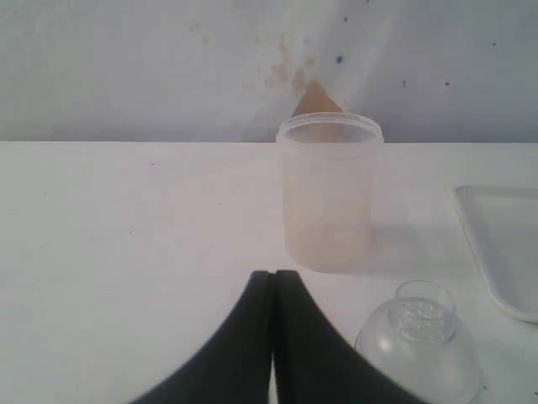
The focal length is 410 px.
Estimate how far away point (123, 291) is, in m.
0.401
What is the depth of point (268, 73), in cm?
72.4
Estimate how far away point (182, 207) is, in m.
0.537
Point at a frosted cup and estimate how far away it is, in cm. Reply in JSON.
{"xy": [328, 147], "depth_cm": 34.8}
